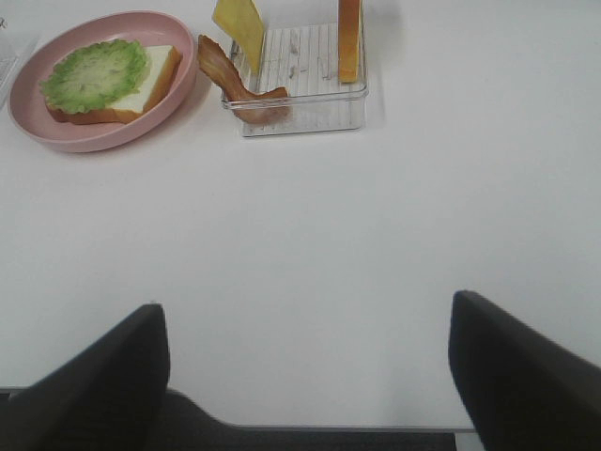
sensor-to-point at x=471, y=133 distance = 42.5 cm
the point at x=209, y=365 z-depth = 33.7 cm
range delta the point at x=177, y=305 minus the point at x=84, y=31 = -19.6 cm
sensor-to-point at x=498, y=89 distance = 45.1 cm
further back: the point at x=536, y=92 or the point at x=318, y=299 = The point at x=536, y=92
